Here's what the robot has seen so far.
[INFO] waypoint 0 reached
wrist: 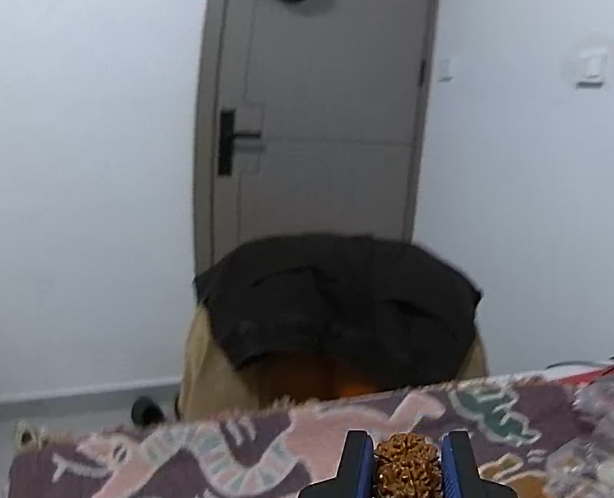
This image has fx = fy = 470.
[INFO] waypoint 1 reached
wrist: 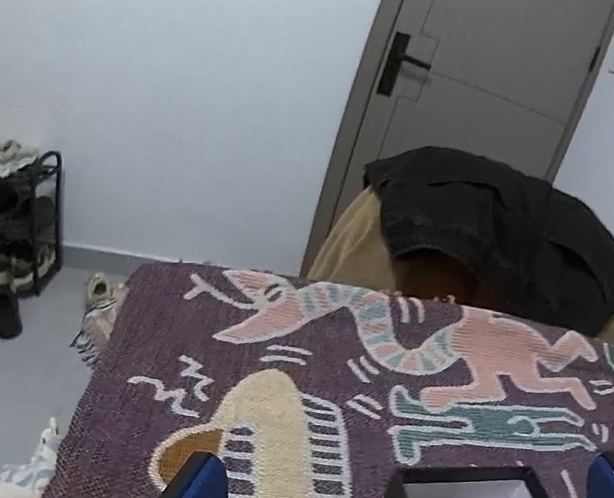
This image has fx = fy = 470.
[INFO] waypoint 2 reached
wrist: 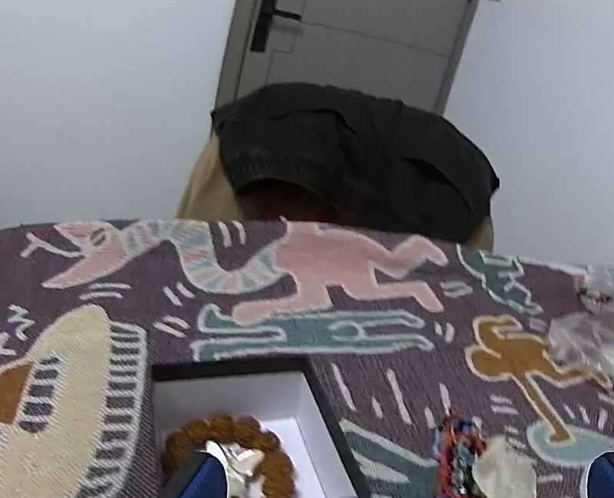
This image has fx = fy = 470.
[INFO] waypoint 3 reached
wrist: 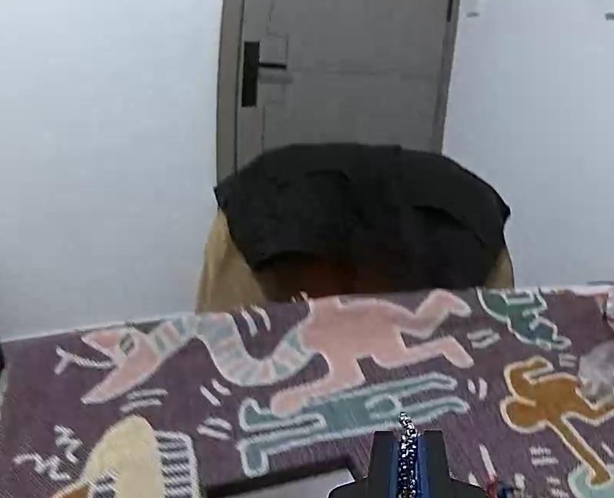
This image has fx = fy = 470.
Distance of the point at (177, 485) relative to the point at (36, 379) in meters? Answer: 0.23m
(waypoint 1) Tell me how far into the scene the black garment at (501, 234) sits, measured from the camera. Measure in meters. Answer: 0.71m
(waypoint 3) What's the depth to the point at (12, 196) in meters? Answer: 1.50m
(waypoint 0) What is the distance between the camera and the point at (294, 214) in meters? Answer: 1.79m
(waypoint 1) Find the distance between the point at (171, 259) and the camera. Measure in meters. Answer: 1.84m
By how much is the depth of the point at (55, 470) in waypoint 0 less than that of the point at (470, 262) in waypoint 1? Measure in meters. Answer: 0.24m
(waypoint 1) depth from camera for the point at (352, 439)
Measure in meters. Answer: 0.35m
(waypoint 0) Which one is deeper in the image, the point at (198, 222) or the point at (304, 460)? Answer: the point at (198, 222)
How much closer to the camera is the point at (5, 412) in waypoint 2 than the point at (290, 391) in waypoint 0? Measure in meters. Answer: 0.48m
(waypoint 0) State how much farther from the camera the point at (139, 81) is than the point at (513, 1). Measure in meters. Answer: 0.22m
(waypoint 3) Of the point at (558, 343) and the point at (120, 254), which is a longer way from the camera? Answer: the point at (120, 254)
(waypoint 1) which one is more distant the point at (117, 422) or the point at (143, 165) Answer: the point at (143, 165)
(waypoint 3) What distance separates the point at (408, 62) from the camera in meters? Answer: 1.71m
